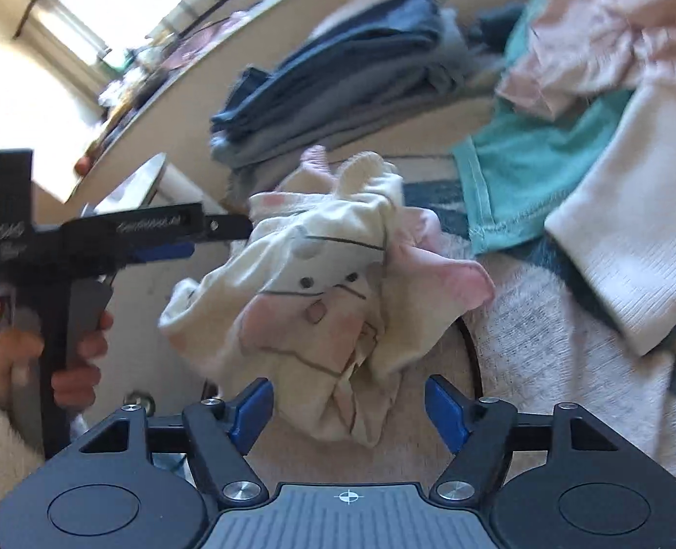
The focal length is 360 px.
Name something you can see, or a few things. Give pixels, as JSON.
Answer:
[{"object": "cream printed garment", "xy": [320, 300]}]

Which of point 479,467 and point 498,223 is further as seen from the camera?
point 498,223

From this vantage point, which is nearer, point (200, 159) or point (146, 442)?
point (146, 442)

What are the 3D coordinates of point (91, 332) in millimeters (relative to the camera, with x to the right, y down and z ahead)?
(-158, 34, 193)

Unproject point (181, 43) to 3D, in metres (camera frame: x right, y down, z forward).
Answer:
(-0.591, -0.873, 1.077)

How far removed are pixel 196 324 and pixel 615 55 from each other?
0.987ft

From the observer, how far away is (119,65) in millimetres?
1265

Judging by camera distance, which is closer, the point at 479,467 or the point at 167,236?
the point at 479,467

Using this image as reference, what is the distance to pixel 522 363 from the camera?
0.520 feet

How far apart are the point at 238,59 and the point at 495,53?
2.252ft

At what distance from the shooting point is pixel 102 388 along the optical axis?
0.433m

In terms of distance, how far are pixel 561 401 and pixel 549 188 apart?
0.122 meters

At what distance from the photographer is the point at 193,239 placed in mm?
201

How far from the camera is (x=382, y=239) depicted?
15.1 centimetres

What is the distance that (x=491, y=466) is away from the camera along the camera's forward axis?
59mm

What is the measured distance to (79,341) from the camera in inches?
7.19

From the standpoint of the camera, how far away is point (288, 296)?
0.500 feet

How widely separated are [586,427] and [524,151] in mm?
197
